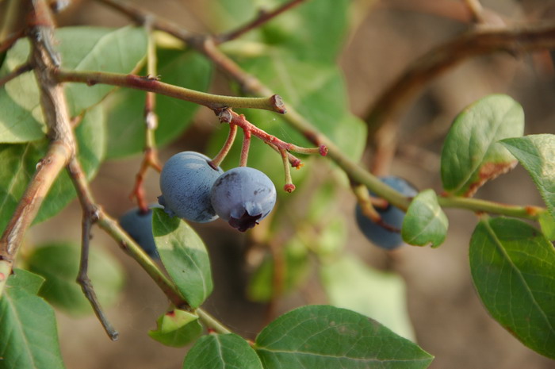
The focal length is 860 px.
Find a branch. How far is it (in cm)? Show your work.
Location: (171, 90)
Endpoints: (55, 72), (284, 109)
Size in pixels = √((284 − 55)² + (109 − 72)²) = 232 px
Real size ≈ 4.2 cm
Depth = focal length × real size ÷ size in pixels = 860 × 4.2 ÷ 232 = 15.6 cm
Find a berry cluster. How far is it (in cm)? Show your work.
Location: (215, 191)
Endpoints: (160, 180), (274, 204)
Size in pixels = √((274 − 160)² + (204 − 180)²) = 116 px
Real size ≈ 2.3 cm
Depth = focal length × real size ÷ size in pixels = 860 × 2.3 ÷ 116 = 17.1 cm
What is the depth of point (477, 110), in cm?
19.8
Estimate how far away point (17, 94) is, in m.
0.187
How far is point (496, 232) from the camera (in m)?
0.190
